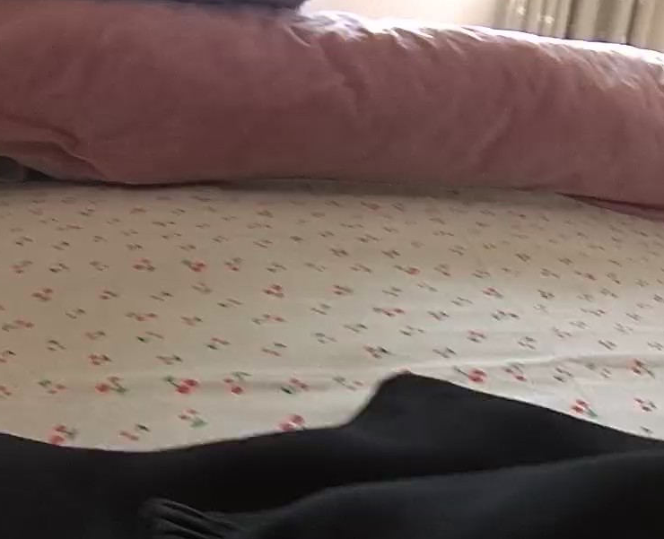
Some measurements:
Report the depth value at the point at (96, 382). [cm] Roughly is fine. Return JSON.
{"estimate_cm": 33}
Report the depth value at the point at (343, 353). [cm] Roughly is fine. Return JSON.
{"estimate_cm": 38}
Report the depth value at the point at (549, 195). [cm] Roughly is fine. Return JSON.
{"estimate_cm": 76}
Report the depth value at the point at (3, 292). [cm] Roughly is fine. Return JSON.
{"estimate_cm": 42}
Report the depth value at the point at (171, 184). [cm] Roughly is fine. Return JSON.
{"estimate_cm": 64}
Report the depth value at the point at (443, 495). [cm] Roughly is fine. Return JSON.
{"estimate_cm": 21}
